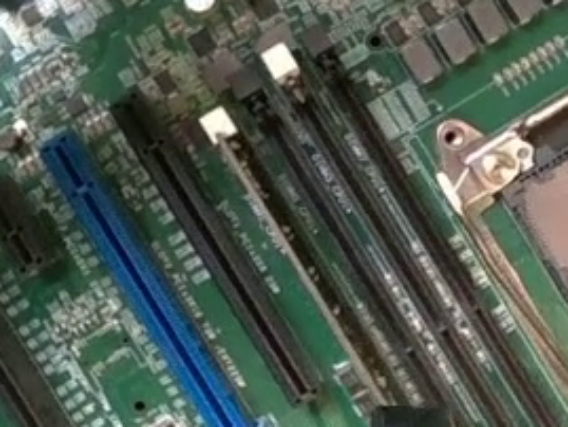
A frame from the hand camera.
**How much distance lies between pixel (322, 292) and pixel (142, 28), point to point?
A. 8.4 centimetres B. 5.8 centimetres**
A

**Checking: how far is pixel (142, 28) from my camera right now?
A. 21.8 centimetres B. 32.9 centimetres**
A

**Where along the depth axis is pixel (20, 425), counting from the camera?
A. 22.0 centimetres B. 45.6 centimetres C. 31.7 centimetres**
A

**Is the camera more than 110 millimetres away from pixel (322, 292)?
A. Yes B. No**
A

